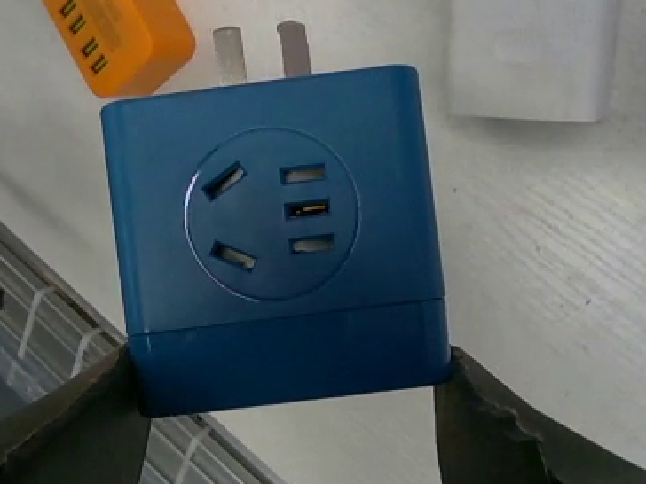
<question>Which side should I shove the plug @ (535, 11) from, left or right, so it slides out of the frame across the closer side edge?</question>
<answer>left</answer>
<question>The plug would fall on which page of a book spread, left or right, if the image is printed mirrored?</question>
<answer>left</answer>
